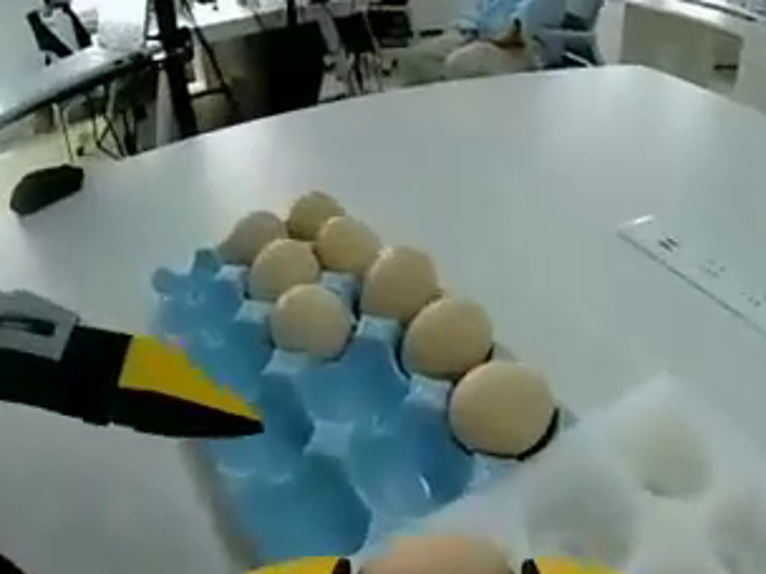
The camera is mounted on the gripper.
Does the tan egg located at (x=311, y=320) need to move down or up in the image so that it reaches the blue egg tray located at (x=356, y=456)?
down
Does the tan egg come in narrower than 9 centimeters?
Yes.
